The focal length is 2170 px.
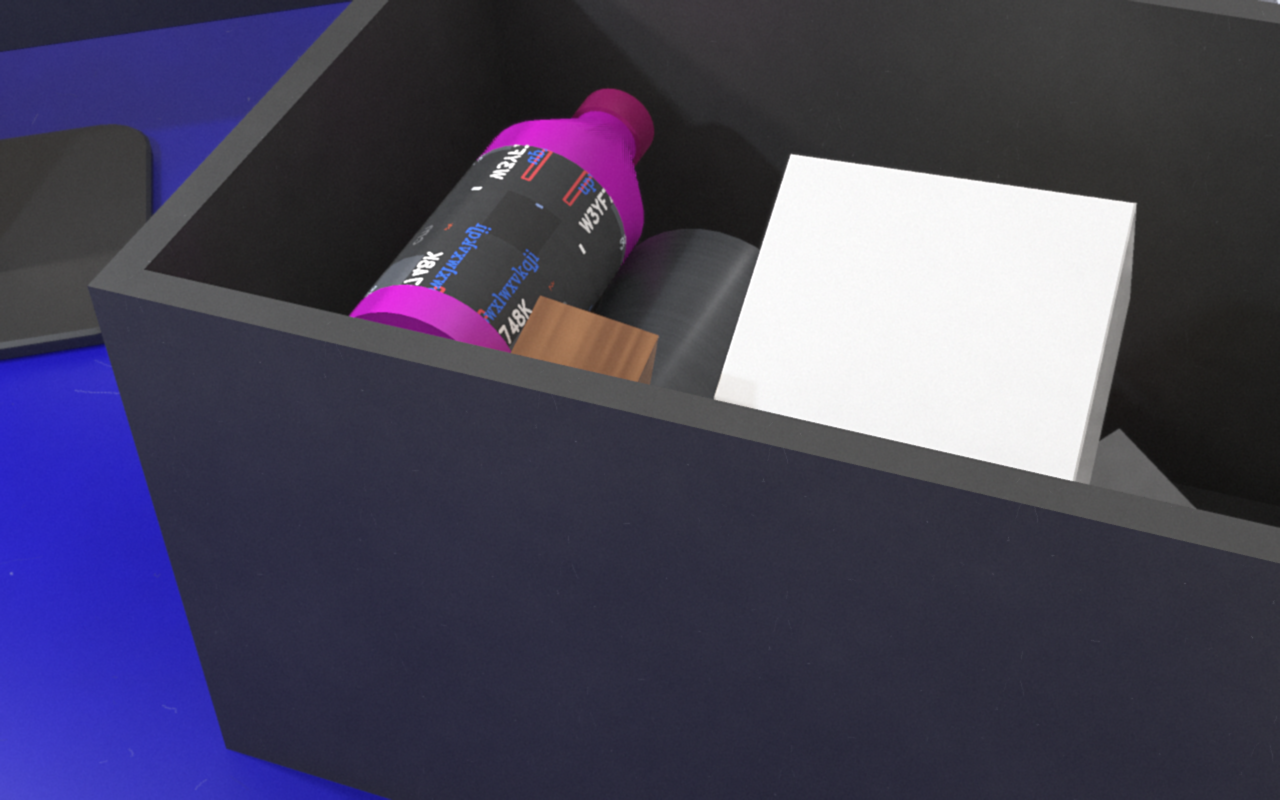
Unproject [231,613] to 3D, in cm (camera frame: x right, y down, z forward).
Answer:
(-14.0, 7.3, 74.3)

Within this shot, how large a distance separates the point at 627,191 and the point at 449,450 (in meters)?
0.163

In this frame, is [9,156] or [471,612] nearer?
[471,612]

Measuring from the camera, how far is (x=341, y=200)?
0.769 metres

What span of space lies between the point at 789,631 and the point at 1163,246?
25.6 cm

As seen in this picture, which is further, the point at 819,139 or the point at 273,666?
the point at 819,139

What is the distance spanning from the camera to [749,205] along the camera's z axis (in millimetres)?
864

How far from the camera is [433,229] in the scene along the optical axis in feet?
2.389

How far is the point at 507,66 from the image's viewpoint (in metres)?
0.867

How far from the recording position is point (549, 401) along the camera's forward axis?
1.997ft

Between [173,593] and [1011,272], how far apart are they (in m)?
0.370

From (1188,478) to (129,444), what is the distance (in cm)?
44.4

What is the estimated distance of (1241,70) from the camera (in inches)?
29.10

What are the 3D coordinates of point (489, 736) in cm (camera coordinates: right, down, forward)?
(-5.1, 11.3, 72.9)

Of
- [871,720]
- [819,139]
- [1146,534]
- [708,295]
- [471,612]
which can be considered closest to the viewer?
[1146,534]

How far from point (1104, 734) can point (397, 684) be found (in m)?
0.245

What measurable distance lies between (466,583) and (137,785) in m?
0.192

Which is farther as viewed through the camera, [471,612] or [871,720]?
[471,612]

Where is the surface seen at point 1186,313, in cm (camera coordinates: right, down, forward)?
(20.5, -3.2, 81.4)

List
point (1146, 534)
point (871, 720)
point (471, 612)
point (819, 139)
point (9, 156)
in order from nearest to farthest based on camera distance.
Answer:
point (1146, 534), point (871, 720), point (471, 612), point (819, 139), point (9, 156)

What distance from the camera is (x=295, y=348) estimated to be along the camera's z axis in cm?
63.8

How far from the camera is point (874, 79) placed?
2.628 ft

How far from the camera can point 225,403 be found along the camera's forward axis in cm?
66.8
